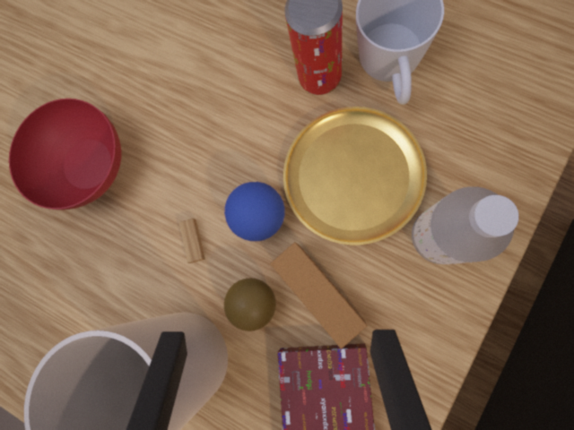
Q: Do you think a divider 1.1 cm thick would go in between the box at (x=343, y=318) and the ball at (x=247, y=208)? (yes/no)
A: Yes.
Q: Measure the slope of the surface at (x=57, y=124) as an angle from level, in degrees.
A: 54
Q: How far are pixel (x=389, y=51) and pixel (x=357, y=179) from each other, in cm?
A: 14.0
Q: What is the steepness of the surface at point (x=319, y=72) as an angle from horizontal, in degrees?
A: 90
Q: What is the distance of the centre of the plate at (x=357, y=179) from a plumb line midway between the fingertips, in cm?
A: 13.7
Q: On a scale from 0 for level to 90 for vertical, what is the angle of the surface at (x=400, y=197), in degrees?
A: 1
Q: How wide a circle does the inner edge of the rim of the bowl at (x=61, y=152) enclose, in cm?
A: 12.9
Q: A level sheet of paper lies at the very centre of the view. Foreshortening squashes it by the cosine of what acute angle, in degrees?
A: 11
